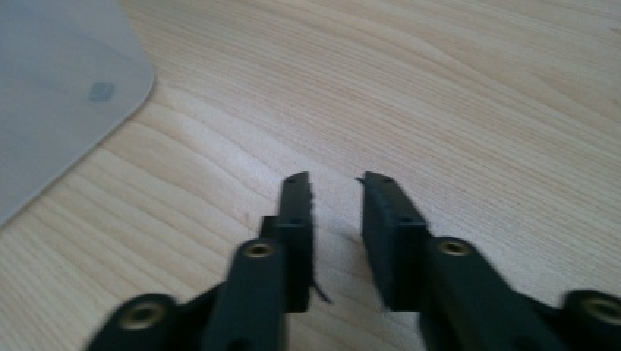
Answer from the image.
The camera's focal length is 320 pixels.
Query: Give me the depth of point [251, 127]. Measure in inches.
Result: Looks like 5.7 inches.
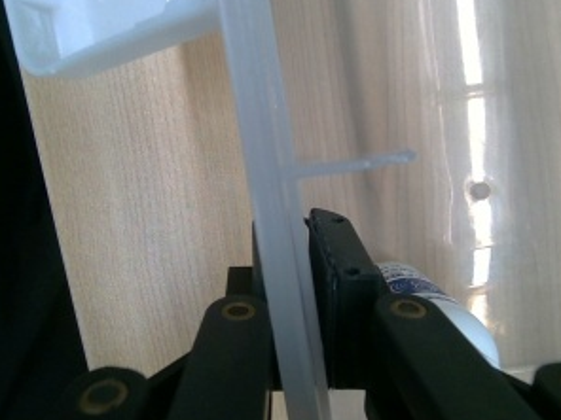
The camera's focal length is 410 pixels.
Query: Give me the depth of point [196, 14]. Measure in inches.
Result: Looks like 2.4 inches.
